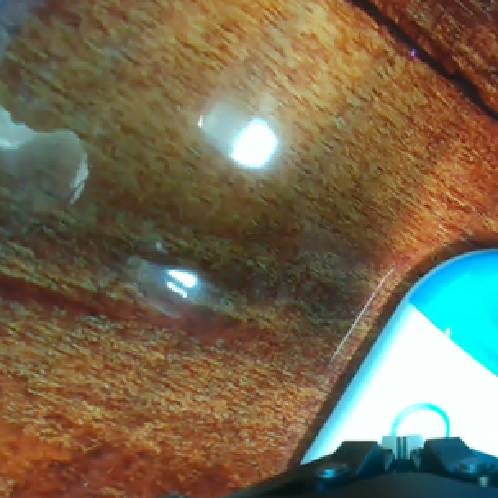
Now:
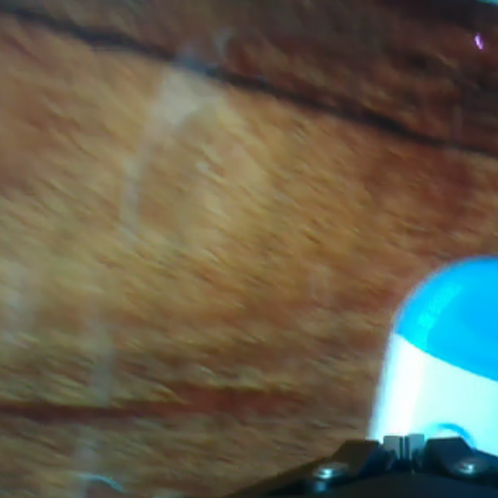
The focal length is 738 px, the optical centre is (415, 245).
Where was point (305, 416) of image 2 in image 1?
[275, 362]
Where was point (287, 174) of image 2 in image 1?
[355, 100]
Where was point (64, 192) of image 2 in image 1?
[109, 31]
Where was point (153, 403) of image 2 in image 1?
[118, 304]
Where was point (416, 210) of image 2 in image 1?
[462, 182]
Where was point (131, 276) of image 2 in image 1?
[150, 153]
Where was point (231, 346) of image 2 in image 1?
[228, 265]
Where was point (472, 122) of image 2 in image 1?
out of view
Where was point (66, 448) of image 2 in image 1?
out of view
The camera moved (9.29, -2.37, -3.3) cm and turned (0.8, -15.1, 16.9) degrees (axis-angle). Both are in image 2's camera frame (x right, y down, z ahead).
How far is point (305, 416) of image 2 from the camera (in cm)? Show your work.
In image 1: (275, 362)
Lens distortion: small
With the camera's turn undone = (275, 362) rotated by (-0.8, 15.1, -16.9) degrees = (510, 378)
Shift in x = 510 − 305 = 205 px
Pixels from centre = 510 − 415 = 95 px
Depth = (focal length × move right − pixels from centre × move ahead) ÷ shift = (738 × 9.29 − 95 × (-3.3)) ÷ 205 = (6856.02 − (-313.5)) ÷ 205 = 7169.52 ÷ 205 = 35.0 cm
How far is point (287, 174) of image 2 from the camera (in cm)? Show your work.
In image 1: (355, 100)
Lens distortion: small
With the camera's turn undone = (355, 100) rotated by (-0.8, 15.1, -16.9) degrees = (510, 105)
Shift in x = 510 − 287 = 223 px
Pixels from centre = 510 − 415 = 95 px
Depth = (focal length × move right − pixels from centre × move ahead) ÷ shift = (738 × 9.29 − 95 × (-3.3)) ÷ 223 = (6856.02 − (-313.5)) ÷ 223 = 7169.52 ÷ 223 = 32.2 cm
